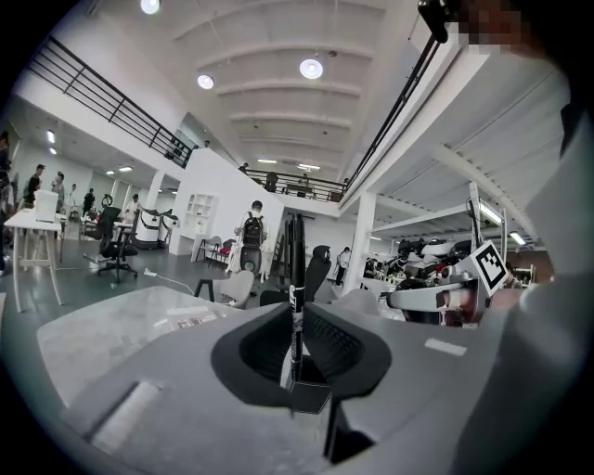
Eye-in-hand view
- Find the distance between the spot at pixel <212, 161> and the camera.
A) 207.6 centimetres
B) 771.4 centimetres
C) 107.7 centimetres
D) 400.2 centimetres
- D)
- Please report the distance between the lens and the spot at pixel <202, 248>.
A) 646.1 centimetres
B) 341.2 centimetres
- B)
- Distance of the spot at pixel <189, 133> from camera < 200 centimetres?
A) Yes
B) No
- B)
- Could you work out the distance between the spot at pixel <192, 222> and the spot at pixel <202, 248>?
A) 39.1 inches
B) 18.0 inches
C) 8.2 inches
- A)
